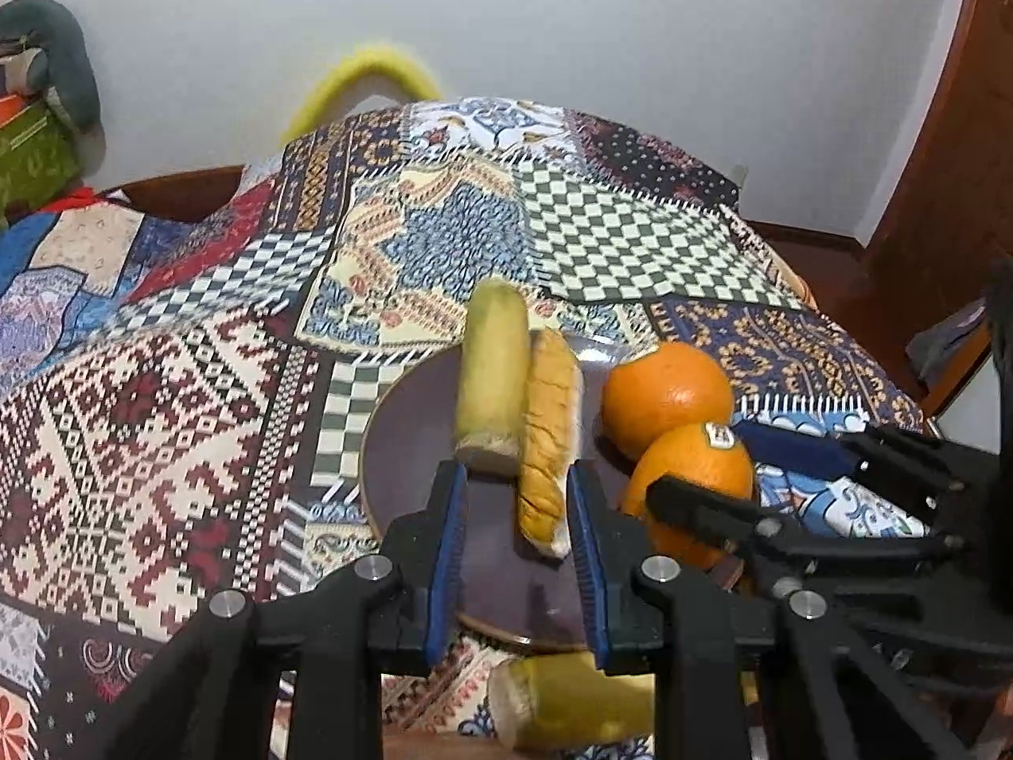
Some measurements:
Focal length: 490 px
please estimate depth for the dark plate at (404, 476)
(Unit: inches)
Estimated at 8.3 in.
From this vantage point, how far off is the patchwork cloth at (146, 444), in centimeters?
About 18.9 cm from the camera.
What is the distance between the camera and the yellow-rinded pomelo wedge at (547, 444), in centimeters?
Roughly 18.9 cm.
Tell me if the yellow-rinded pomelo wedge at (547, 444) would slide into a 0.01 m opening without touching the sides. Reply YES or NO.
NO
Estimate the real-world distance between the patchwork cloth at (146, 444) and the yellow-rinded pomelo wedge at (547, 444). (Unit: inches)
7.8 in
